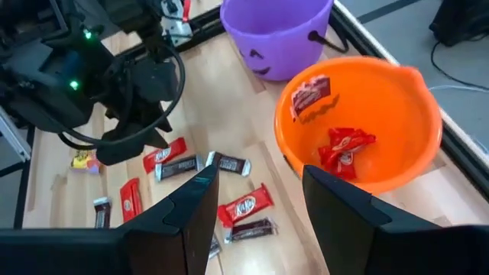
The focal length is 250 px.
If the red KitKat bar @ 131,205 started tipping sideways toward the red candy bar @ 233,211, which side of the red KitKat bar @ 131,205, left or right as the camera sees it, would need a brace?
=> right
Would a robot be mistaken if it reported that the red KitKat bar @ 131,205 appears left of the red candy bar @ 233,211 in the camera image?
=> no
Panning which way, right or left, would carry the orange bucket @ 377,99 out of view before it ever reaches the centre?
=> left
